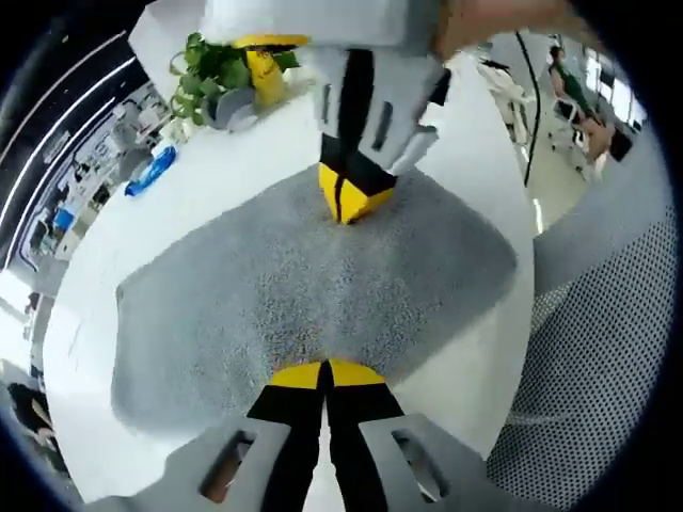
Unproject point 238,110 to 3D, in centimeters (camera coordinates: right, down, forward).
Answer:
(-18.3, -28.7, 33.8)

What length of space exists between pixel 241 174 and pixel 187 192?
11.0cm

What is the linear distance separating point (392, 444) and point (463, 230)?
14.7 centimetres

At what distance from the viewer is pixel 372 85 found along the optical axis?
8.8cm

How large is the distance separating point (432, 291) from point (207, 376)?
16.1cm

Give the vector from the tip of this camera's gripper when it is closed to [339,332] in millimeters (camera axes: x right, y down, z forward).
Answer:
(6, -8, 2)

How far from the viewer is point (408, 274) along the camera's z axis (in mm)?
137

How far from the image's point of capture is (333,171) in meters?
0.139

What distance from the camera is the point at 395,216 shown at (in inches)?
6.35

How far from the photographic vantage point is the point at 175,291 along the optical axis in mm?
170

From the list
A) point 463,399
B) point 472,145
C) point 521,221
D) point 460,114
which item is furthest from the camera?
point 460,114

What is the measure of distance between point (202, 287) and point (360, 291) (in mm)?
128

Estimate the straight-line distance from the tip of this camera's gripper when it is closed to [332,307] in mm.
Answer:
24

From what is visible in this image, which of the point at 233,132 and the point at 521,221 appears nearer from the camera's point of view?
the point at 521,221

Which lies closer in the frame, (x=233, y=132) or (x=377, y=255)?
(x=377, y=255)

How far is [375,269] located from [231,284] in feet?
0.351

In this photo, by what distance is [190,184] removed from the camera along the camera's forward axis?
0.300m

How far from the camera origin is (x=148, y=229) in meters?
0.268

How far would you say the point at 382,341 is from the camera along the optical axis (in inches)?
4.71

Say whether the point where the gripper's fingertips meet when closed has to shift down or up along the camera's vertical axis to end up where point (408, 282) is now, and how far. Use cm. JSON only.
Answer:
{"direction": "up", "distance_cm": 3.6}

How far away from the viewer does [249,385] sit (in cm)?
11.8

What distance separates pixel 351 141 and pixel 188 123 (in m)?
0.611

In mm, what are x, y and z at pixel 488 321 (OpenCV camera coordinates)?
(96, 39, 112)

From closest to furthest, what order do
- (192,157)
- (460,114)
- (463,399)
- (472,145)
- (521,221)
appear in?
(463,399), (521,221), (472,145), (460,114), (192,157)

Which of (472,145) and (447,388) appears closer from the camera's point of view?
(447,388)

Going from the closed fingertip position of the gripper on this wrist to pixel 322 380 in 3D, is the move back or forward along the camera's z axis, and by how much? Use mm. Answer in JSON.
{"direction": "back", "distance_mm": 34}

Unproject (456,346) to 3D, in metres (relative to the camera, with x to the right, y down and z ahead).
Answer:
(0.072, 0.051, 0.111)
